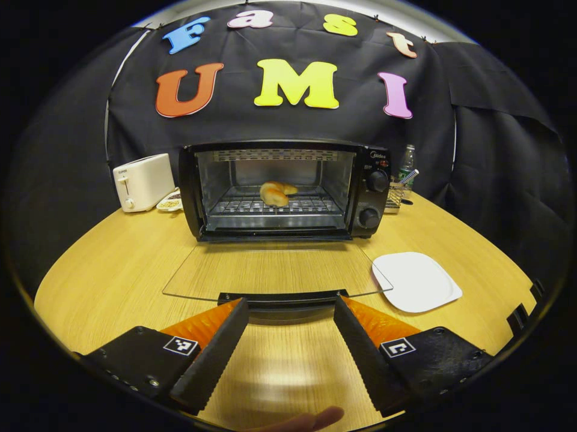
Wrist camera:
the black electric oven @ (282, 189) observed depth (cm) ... 35.6
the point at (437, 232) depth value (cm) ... 34.7
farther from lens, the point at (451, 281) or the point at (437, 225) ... point at (437, 225)
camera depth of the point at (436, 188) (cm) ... 73.9
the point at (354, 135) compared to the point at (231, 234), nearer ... point at (231, 234)
